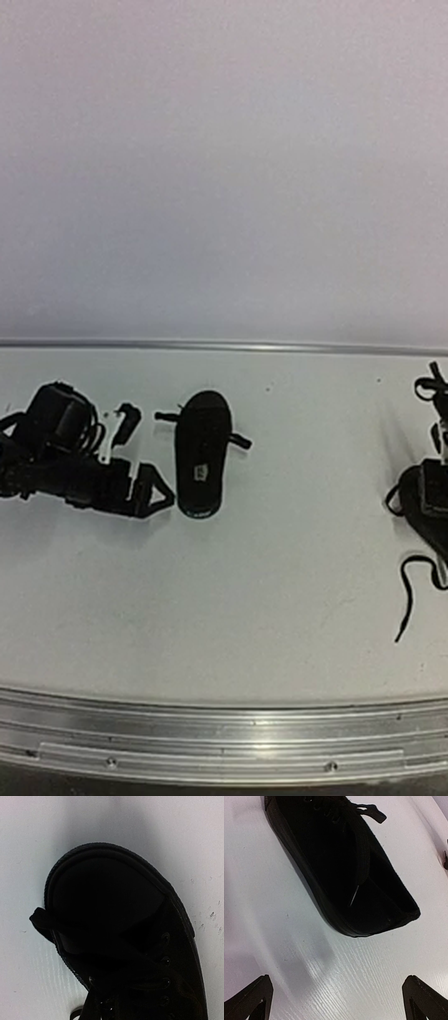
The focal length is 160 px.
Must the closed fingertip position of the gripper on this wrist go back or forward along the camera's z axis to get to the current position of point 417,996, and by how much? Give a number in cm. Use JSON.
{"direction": "back", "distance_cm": 2.0}

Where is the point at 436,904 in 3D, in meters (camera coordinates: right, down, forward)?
(0.191, -0.007, 0.259)

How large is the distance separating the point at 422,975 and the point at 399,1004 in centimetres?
6.2

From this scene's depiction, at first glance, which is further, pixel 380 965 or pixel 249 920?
pixel 380 965

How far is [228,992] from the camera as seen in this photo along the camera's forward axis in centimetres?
10.4

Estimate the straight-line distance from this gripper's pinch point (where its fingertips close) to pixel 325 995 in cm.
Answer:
6.1

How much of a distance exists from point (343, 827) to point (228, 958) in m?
0.145

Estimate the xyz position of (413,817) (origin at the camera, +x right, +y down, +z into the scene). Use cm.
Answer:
(17.8, -20.9, 29.6)

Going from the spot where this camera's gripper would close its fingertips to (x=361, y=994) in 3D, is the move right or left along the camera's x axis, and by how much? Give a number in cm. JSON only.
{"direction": "right", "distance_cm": 2.5}

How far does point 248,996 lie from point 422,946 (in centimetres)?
23.5

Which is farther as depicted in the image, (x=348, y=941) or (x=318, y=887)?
(x=348, y=941)

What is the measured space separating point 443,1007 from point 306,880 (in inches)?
5.82

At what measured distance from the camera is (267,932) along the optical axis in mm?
131

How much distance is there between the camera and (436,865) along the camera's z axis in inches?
11.52

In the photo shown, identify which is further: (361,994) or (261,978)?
(361,994)

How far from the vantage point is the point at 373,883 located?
4.61 inches

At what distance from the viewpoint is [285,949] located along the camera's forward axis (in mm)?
135

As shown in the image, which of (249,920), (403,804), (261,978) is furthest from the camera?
(403,804)

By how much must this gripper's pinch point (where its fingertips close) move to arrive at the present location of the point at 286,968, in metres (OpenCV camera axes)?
(-0.047, 0.005, 0.037)

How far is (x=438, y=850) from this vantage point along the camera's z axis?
31.5cm

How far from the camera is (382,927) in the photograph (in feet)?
0.408

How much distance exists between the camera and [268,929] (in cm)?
13.2

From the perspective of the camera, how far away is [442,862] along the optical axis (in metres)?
0.312

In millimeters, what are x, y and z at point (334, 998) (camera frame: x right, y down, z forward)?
(-2, 93, 145)

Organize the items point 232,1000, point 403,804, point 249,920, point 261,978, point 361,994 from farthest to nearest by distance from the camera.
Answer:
1. point 403,804
2. point 361,994
3. point 249,920
4. point 261,978
5. point 232,1000

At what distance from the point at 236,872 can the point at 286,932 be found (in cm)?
7.4

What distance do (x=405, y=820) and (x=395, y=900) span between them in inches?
9.83
